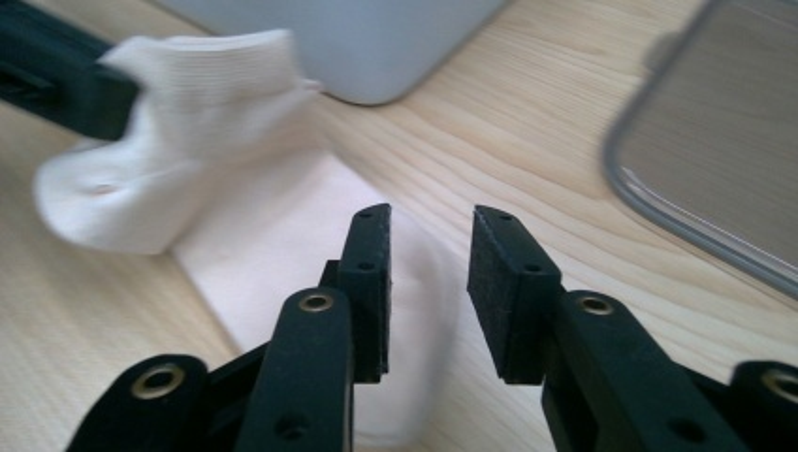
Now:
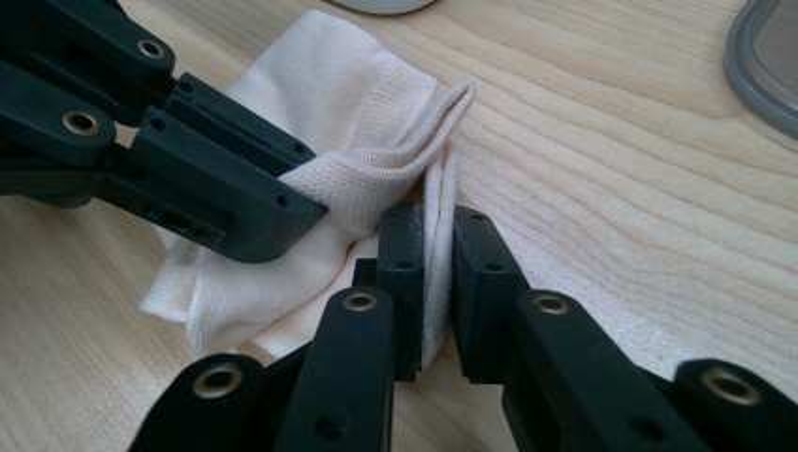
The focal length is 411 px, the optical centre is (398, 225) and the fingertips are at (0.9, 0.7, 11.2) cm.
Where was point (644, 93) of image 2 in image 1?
[548, 177]
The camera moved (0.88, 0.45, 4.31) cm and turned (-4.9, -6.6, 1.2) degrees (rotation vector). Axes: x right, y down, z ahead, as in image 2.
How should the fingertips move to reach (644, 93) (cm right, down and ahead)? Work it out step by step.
Match in image 1: (548, 177)
Lens distortion: small
Without the rotation = (548, 177) rotated by (4.9, 6.6, -1.2) degrees = (605, 134)
Shift in y = 134 − 93 = 41 px
Pixels from centre = 134 − 225 = -91 px
Depth = (focal length × move down − pixels from centre × move ahead) / shift = (411 × 0.45 − (-91) × 4.31) / 41 = (184.95 − (-392.21)) / 41 = 577.16 / 41 = 14.1 cm
Right of the camera = (x − centre x) × depth / focal length = (644 − 398) × 14.1 / 411 = 8.4 cm
Down from the camera = (y − centre y) × depth / focal length = (93 − 225) × 14.1 / 411 = -4.5 cm
From the fingertips = (right, down, depth) − fingertips = (8.4, -4.5, 14.1) − (0.9, 0.7, 11.2) = (7.5, -5.2, 2.9) cm
If I closed now, would that point be between the fingertips? no
